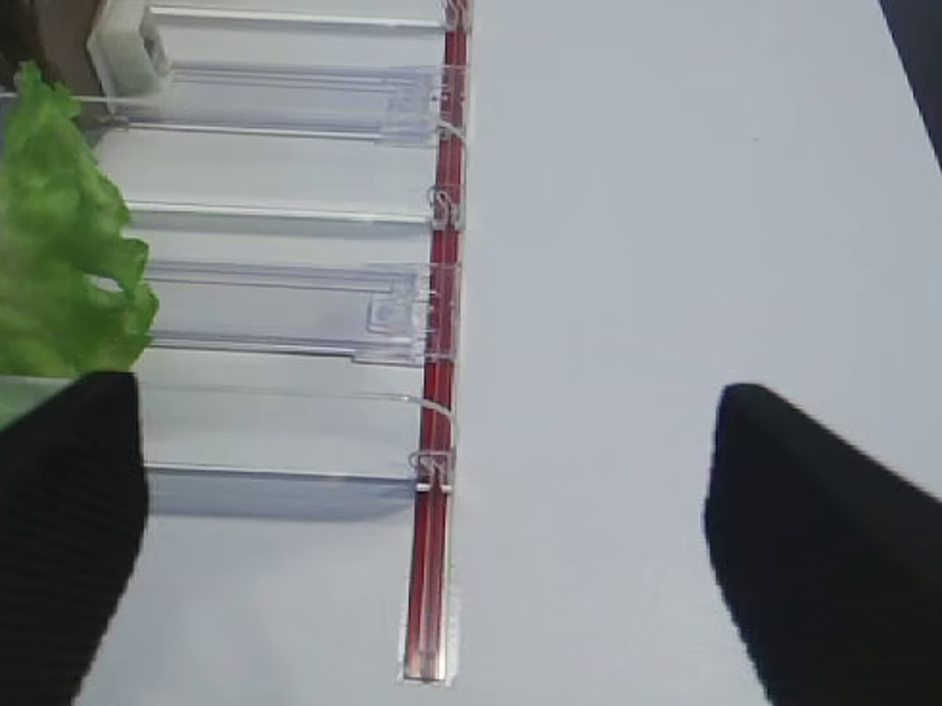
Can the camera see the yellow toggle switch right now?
no

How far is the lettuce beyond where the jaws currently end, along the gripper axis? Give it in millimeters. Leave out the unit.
148

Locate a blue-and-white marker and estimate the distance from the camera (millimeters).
no blue-and-white marker visible

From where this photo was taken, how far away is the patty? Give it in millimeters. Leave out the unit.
no patty in this image

